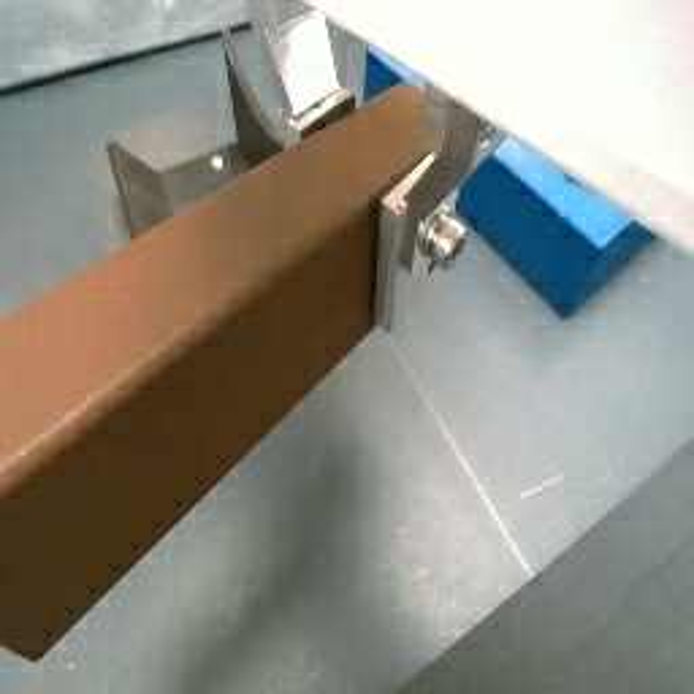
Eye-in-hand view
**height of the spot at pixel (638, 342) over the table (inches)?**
Approx. 0.0 inches

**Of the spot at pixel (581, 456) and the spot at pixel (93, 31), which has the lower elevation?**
The spot at pixel (581, 456)

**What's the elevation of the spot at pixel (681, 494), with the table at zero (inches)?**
Approx. 0.8 inches

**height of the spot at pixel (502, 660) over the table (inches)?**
Approx. 0.9 inches

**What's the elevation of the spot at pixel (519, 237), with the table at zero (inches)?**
Approx. 0.8 inches

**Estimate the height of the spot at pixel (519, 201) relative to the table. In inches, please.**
Approx. 1.5 inches

